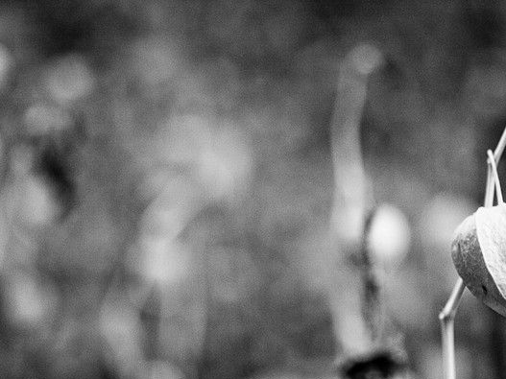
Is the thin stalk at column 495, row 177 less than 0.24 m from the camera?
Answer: no
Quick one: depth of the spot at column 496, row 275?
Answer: About 37.2 cm.
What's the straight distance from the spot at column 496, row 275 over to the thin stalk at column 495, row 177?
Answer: Around 3.5 cm.
